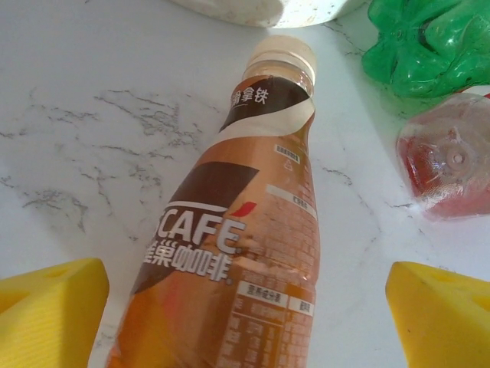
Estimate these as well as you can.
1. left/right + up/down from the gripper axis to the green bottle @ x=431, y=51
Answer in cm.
right by 8.2 cm and up by 5.8 cm
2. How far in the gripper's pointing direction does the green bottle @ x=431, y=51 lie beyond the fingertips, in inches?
roughly 3.1 in
